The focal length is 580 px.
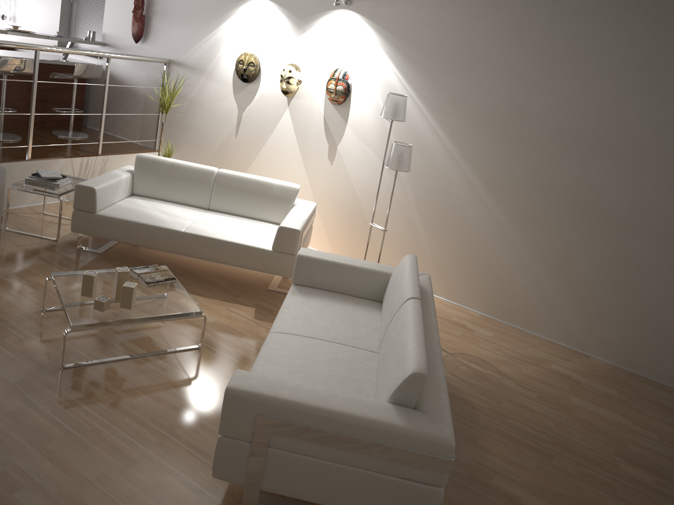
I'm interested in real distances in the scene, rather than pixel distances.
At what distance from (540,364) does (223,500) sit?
258 centimetres

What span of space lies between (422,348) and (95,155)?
4.55 m

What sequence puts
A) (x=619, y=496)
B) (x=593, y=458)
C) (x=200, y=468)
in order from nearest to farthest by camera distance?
(x=200, y=468) → (x=619, y=496) → (x=593, y=458)

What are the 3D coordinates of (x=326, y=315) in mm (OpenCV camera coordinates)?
(-60, 360, 3475)

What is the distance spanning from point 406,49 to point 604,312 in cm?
261

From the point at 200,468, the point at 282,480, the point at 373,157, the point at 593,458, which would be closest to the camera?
the point at 282,480

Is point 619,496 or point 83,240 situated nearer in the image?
point 619,496

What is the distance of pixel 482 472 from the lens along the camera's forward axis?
122 inches

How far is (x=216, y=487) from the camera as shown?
2.68 m

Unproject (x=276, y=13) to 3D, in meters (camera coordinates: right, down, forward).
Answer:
(-0.59, -2.32, 5.38)

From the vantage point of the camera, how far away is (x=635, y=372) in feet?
14.6

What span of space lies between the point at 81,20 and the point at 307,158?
3882 mm

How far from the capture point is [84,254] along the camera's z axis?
465cm

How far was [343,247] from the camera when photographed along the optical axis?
5.53 m

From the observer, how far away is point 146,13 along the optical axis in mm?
6250

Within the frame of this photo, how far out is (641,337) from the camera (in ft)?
14.4

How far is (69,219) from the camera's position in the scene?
17.3 feet

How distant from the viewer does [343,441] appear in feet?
7.65

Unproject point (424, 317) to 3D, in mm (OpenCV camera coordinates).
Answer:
(478, 348, 3258)

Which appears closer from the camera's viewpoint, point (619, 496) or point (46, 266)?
point (619, 496)

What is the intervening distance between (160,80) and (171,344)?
3769 mm

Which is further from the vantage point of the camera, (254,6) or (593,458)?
(254,6)

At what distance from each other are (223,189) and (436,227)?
1.85 m
